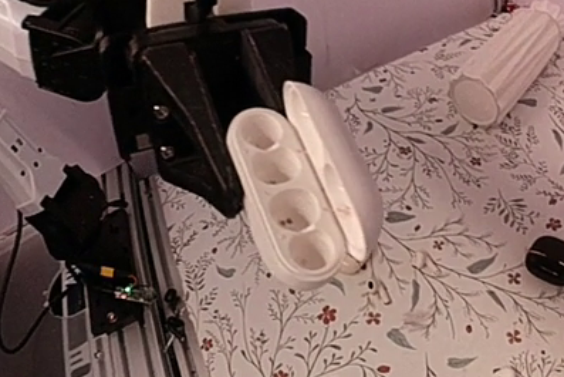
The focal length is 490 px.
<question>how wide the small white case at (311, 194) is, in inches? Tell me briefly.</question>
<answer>Close to 1.6 inches.</answer>
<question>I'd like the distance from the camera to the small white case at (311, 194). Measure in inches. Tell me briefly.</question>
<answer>Looks like 6.2 inches.</answer>
